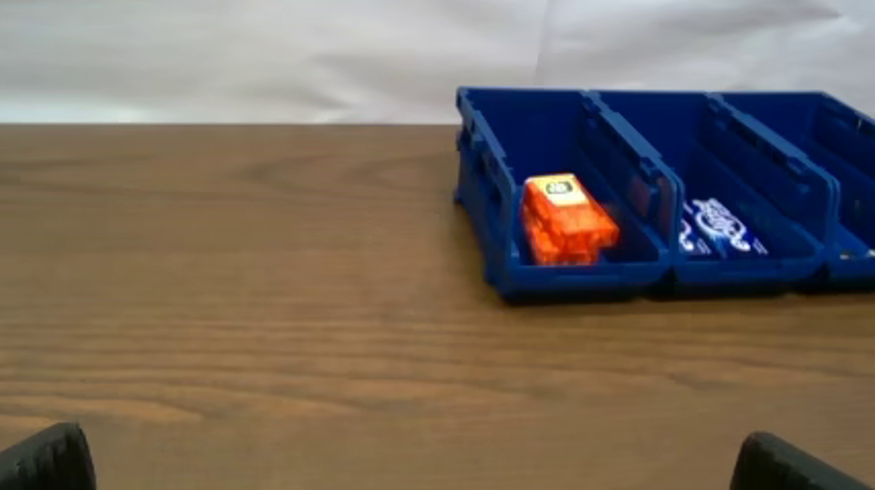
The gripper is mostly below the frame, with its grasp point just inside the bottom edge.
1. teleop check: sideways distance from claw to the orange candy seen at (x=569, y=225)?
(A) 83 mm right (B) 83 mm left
(A)
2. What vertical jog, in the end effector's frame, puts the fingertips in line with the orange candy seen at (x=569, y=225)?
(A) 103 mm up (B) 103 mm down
(B)
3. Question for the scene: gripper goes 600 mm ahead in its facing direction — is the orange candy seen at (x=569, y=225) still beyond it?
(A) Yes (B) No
(B)
